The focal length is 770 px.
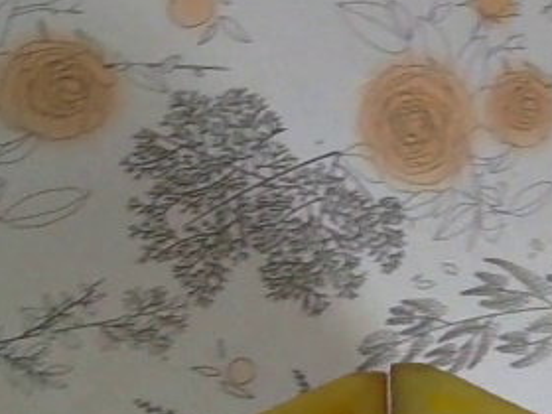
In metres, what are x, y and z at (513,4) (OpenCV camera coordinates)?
(0.082, -0.070, 0.253)

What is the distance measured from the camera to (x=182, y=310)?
0.707 feet

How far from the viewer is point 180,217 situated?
21.6 centimetres

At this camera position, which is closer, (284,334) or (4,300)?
(4,300)

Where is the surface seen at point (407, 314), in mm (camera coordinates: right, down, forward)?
(40, 33, 237)

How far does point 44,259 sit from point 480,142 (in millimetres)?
136

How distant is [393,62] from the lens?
23.7 cm

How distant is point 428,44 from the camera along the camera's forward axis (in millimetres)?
242

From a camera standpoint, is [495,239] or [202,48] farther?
[495,239]

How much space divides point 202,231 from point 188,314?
0.074ft

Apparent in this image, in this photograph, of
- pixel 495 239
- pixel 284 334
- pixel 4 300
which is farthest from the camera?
pixel 495 239

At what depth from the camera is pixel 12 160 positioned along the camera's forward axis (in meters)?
0.203

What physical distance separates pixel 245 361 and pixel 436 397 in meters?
0.140

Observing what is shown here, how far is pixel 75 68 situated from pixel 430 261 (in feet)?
0.390

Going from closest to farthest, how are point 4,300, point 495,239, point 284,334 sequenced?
point 4,300 → point 284,334 → point 495,239

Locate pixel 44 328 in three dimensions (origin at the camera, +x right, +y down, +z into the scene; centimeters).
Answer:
(-5.7, 3.0, 20.5)

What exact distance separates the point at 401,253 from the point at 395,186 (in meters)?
0.021

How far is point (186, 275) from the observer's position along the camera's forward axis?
216 mm

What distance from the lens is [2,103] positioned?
0.665 ft

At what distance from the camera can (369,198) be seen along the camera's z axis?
0.234 m

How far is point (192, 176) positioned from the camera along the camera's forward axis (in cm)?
21.7

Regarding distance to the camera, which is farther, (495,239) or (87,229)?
(495,239)

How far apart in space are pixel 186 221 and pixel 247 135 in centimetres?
3.0
